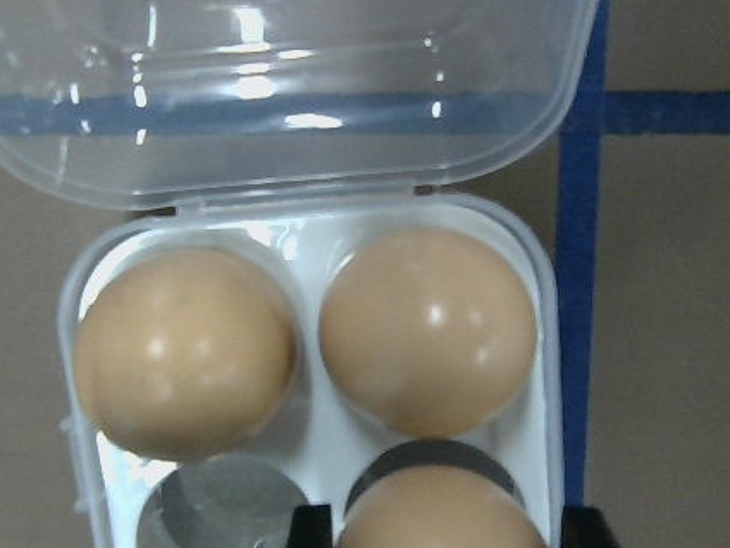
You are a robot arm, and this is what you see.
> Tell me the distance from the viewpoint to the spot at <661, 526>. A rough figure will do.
0.20 metres, roughly.
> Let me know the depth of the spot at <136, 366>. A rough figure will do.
0.14 metres.
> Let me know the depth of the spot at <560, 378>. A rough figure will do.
Estimated at 0.20 metres.
